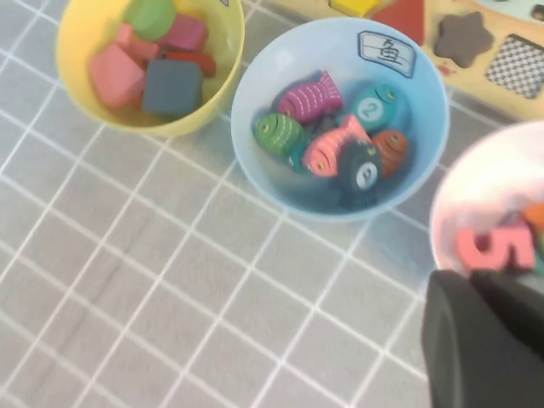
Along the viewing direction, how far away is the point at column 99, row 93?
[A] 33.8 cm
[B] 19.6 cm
[A] 33.8 cm
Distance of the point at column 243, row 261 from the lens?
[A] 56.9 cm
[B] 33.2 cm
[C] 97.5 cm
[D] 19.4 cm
[B] 33.2 cm
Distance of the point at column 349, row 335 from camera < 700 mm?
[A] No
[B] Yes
[B] Yes
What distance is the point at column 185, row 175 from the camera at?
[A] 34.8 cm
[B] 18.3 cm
[A] 34.8 cm
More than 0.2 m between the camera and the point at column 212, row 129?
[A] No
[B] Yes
[B] Yes
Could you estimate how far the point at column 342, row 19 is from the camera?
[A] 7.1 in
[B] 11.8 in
[B] 11.8 in
